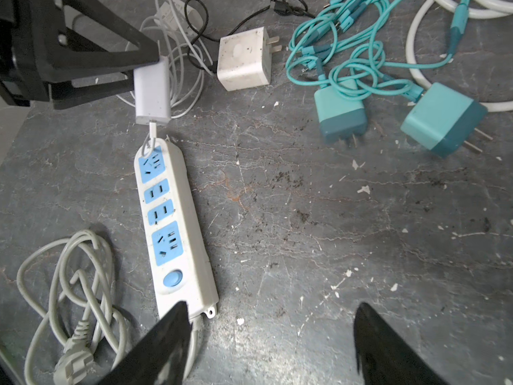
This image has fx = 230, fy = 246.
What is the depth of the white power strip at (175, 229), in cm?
24.3
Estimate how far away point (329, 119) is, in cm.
21.1
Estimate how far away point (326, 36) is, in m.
0.264
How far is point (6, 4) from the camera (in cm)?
12.7
